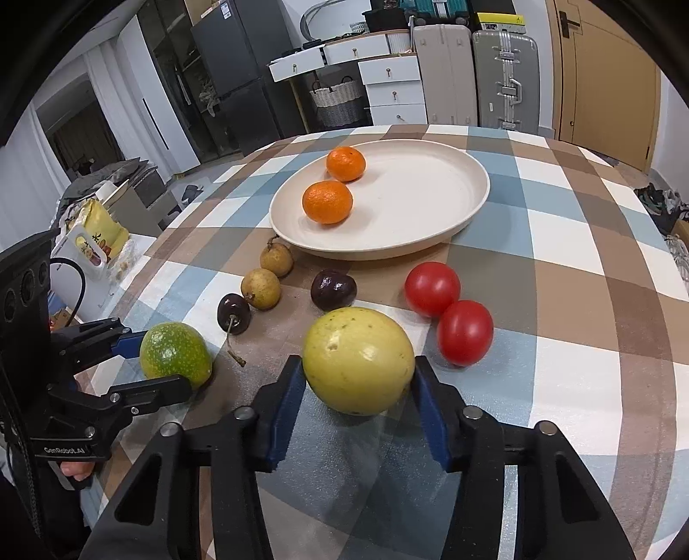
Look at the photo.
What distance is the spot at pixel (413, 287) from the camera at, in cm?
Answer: 15.3cm.
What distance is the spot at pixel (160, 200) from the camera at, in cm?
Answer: 145.2cm.
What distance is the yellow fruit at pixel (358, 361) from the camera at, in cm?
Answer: 9.8cm.
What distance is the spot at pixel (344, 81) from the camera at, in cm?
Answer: 160.7cm.
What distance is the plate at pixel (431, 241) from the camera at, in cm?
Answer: 18.0cm.
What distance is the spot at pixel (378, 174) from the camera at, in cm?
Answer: 29.3cm.
